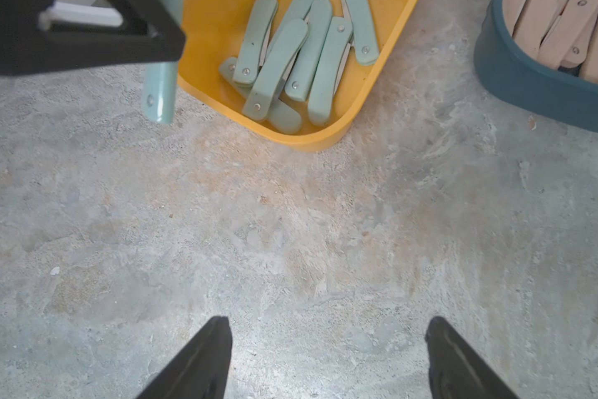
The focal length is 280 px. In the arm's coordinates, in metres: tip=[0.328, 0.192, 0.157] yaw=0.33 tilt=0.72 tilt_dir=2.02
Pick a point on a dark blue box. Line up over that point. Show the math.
Dark blue box: at (542, 93)
Spot straight below the gripper: (344, 278)
Gap right in the image ~ 0.150 m
Gap up in the image ~ 0.128 m
Image right, in the arm's axes = (cos(yaw), sin(yaw)) = (cos(0.33), sin(0.33)) = (0.946, 0.324)
Image up, in the arm's axes = (-sin(yaw), cos(yaw)) = (-0.324, 0.946)
Move = gap right * image right + gap up * image up = 0.150 * (0.946, 0.324) + 0.128 * (-0.324, 0.946) = (0.100, 0.170) m
Target = tip + move = (0.328, 0.192) + (0.100, 0.170) = (0.428, 0.362) m
Distance to move = sqrt(0.100**2 + 0.170**2) = 0.197 m
Lined up before the move (within 0.02 m)? 0.197 >= 0.02, so no
